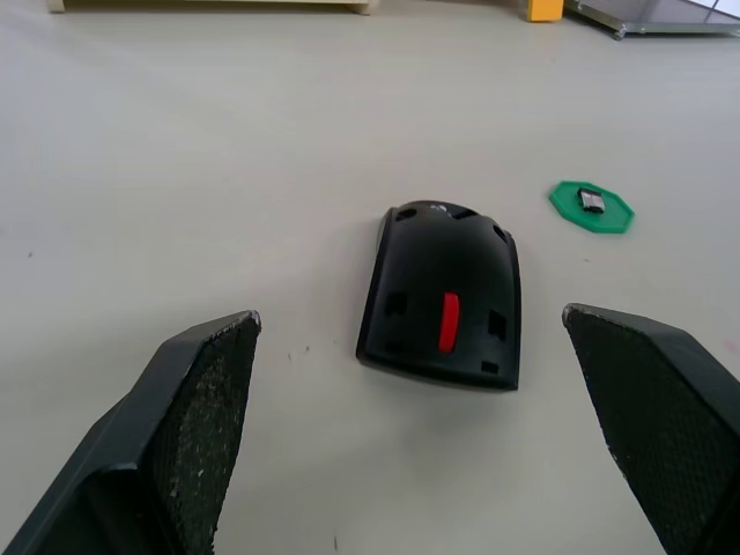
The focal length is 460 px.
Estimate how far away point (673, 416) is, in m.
0.068
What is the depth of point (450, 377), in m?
0.157
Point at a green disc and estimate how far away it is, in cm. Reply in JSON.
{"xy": [615, 220], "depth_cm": 26.8}
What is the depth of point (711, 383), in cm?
6.4
